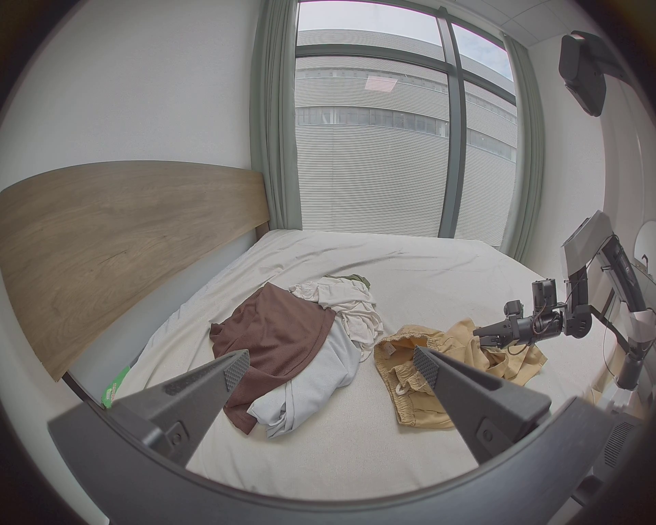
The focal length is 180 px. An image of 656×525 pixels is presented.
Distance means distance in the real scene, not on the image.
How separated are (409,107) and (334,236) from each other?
130.1cm

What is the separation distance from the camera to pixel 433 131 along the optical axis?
1.19m

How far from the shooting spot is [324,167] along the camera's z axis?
1357 mm

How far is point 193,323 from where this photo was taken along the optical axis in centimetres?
42.2

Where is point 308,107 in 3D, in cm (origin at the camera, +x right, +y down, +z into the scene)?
(-15.1, -127.4, 116.9)

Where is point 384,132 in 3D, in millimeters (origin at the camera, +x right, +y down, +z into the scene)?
(474, -1075, 1228)

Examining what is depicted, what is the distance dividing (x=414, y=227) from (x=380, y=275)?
3.422 feet

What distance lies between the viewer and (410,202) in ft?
4.73

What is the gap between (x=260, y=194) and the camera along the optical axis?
122.7 cm

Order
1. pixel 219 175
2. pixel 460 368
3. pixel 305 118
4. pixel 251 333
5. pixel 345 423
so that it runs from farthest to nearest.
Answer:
pixel 305 118
pixel 219 175
pixel 251 333
pixel 345 423
pixel 460 368

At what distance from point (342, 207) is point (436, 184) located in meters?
0.89

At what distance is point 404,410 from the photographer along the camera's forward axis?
0.804 ft

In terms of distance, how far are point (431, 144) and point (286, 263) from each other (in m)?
1.56

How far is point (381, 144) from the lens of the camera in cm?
126.7

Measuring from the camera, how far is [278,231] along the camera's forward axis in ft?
4.47

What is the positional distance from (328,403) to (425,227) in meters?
1.66

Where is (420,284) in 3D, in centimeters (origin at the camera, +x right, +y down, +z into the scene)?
(38.0, 9.0, 66.9)

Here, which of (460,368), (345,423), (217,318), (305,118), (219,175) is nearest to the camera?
(460,368)

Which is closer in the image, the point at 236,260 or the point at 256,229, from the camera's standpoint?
the point at 236,260

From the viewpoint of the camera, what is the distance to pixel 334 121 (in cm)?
121.3

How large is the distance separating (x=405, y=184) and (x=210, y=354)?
65.55 inches

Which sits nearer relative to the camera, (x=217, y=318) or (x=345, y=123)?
(x=217, y=318)

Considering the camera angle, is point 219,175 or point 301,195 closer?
point 219,175
